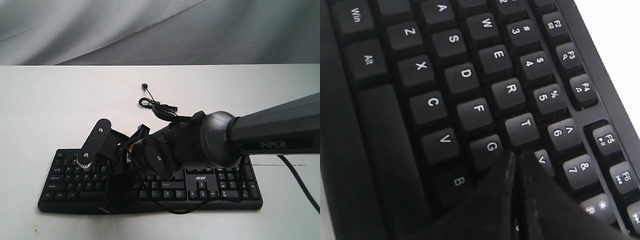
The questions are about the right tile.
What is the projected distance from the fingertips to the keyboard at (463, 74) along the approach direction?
~4.0 cm
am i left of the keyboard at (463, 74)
no
